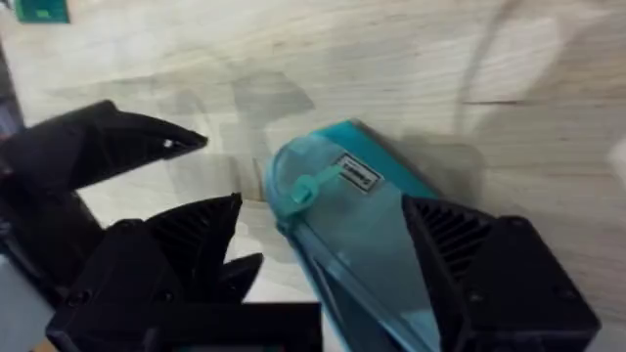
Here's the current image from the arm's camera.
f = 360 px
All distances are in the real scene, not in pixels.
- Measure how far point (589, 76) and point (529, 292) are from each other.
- Approx. 15.1 cm
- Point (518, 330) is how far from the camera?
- Approx. 9.7 cm
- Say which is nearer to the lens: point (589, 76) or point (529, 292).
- Point (529, 292)
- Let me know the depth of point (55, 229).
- Approx. 21.4 cm
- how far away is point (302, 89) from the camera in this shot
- Approx. 30.1 cm
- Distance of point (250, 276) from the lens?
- Approx. 25.8 cm
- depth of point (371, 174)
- Approx. 23.4 cm
